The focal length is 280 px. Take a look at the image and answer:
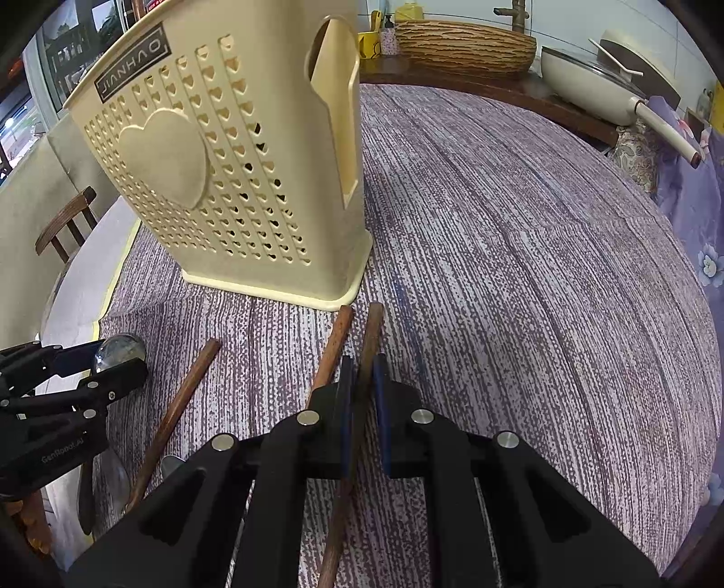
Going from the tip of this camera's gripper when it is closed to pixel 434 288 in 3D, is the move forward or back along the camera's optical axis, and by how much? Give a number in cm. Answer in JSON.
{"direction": "forward", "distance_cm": 2.2}

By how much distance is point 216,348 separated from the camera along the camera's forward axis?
14.0 centimetres

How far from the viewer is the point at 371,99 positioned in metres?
0.352

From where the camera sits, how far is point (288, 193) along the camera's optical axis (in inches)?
3.47

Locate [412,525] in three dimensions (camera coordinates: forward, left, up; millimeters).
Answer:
(86, -21, -99)

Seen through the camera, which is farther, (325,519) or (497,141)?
(497,141)

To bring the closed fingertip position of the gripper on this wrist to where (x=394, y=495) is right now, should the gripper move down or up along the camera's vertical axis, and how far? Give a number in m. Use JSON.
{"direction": "down", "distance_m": 0.049}

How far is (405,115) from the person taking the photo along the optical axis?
30.0 cm

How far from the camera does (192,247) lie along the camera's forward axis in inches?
5.48

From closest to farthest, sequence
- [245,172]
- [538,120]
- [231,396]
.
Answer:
[245,172] < [231,396] < [538,120]

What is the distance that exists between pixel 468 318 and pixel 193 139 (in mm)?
147

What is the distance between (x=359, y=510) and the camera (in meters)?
0.092

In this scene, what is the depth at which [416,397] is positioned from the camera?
9.2cm

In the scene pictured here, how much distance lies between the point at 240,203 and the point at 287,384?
0.283ft

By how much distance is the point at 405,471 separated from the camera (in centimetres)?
6.6

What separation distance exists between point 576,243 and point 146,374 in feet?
1.030

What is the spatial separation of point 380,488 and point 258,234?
0.122 metres

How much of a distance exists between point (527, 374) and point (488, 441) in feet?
0.212

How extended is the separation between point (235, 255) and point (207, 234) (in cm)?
1.9

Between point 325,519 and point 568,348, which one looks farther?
point 568,348

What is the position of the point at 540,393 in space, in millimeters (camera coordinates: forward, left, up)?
(111, -89, -50)

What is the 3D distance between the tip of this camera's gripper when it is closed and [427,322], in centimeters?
4.1

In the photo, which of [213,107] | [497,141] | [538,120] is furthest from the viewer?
[538,120]

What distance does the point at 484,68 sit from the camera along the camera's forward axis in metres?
0.433

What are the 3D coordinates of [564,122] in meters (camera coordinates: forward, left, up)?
(0.388, -0.433, 0.364)

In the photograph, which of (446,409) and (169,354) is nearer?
(446,409)

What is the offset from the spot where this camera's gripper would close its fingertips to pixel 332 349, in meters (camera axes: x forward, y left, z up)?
(0.005, 0.015, 0.009)
